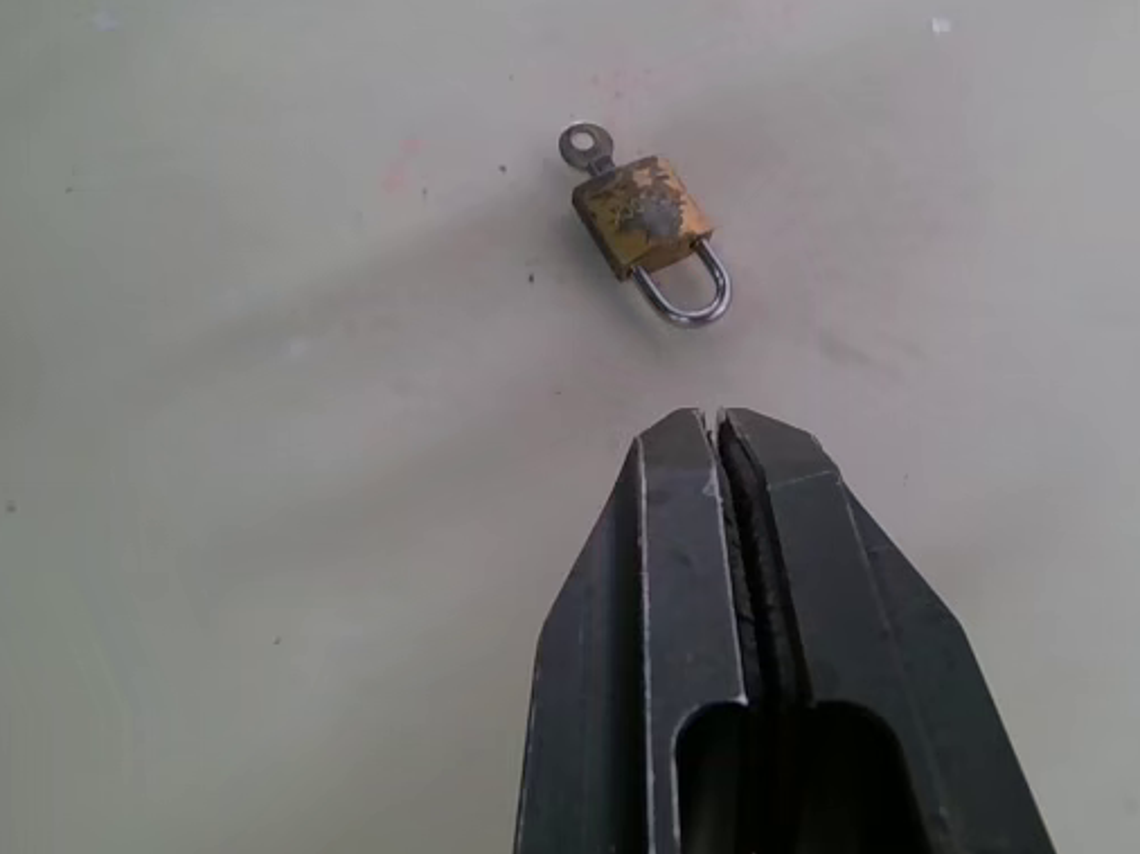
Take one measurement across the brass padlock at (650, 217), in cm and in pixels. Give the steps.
Actual size ≈ 2.3 cm
Edge pixels: (602, 250), (688, 193)
Apparent size = √((688 − 602)² + (250 − 193)²) = 103 px
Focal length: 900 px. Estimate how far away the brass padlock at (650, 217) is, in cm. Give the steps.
Distance = focal length × actual size ÷ apparent size = 900 × 2.3 ÷ 103 = 20.1 cm
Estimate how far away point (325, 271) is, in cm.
18.2
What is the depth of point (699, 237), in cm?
19.0
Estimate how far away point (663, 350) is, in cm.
18.6
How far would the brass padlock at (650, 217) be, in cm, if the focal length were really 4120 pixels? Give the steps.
Distance = focal length × actual size ÷ apparent size = 4120 × 2.3 ÷ 103 = 92.0 cm
